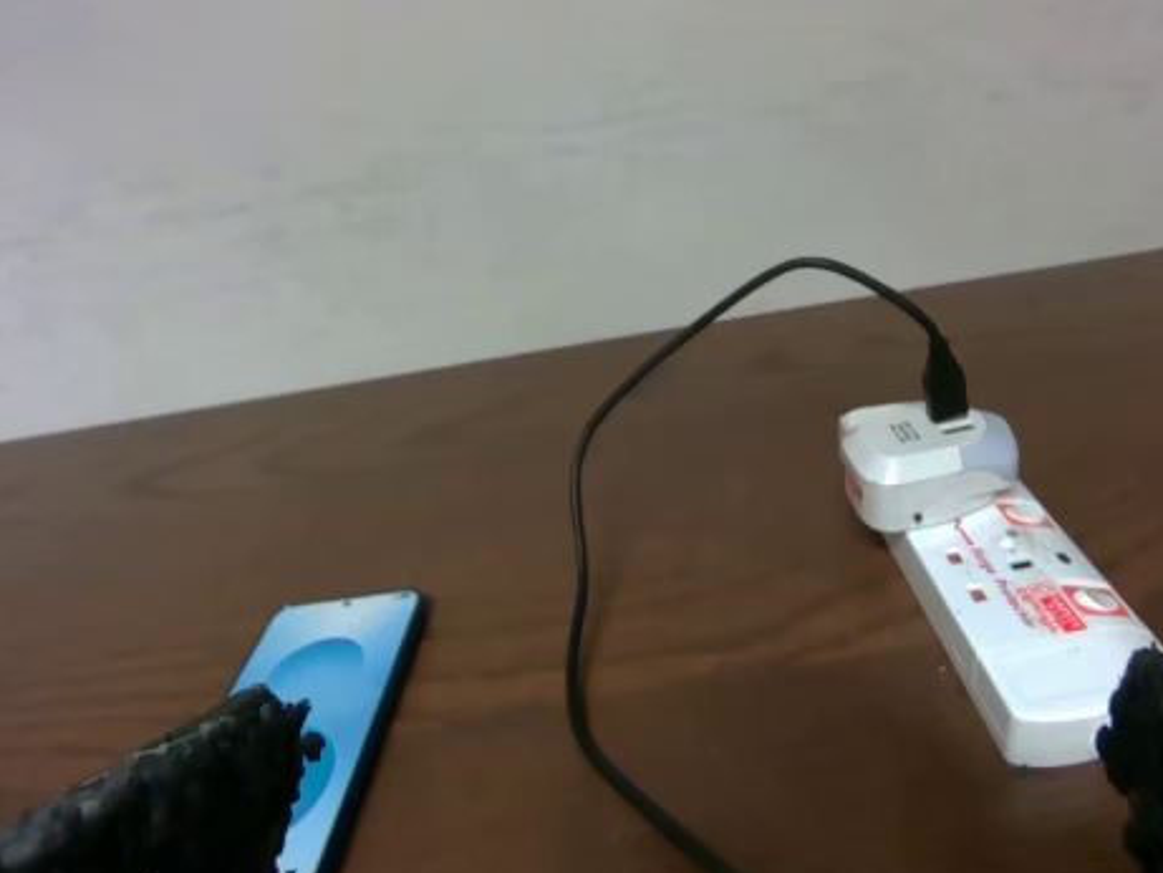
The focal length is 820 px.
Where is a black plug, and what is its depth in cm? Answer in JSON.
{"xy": [944, 374], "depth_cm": 33.7}
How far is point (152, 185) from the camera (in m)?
0.536
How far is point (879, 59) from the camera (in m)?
0.536
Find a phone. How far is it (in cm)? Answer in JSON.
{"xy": [334, 657], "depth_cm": 34.0}
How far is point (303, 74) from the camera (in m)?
0.512
